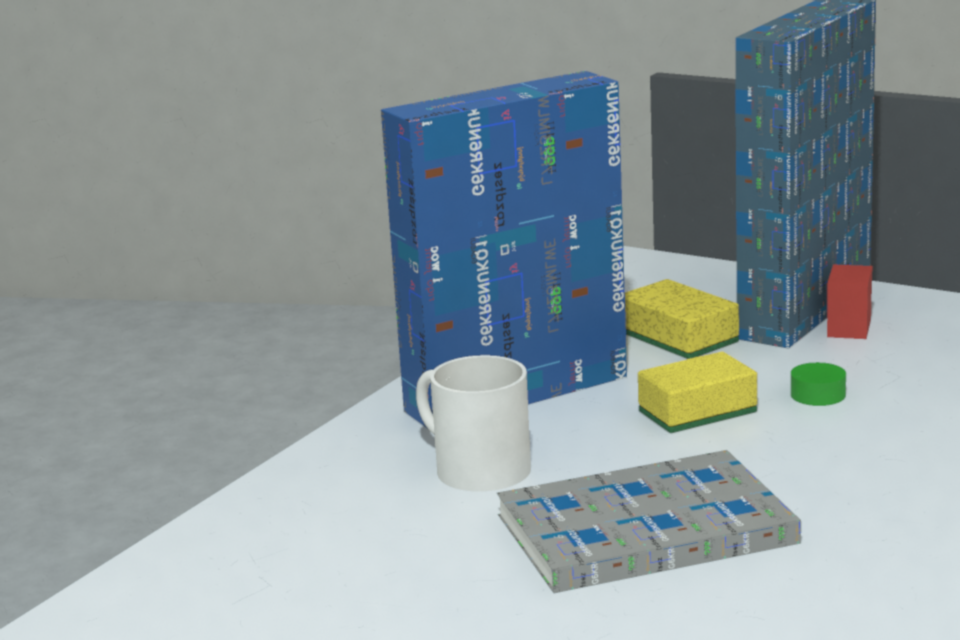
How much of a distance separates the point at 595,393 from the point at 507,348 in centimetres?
10.3

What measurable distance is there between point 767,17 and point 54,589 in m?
1.906

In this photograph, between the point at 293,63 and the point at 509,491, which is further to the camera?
the point at 293,63

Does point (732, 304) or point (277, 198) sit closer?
point (732, 304)

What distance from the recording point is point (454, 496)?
1520 millimetres

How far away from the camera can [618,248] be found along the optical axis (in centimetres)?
168.5

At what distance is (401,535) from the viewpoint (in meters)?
1.460

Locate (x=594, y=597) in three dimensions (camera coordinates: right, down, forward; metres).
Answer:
(0.084, 0.204, 1.352)

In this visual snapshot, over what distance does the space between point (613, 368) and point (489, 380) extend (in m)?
0.191

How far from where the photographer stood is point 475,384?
5.165ft

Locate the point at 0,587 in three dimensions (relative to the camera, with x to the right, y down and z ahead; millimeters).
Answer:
(-825, 460, 3164)

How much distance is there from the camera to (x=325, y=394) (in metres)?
3.879

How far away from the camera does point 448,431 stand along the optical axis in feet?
4.978

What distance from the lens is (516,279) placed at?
1.640 meters

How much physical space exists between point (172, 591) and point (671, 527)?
38.3 cm

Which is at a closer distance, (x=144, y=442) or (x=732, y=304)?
(x=732, y=304)

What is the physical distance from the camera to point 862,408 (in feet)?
5.377
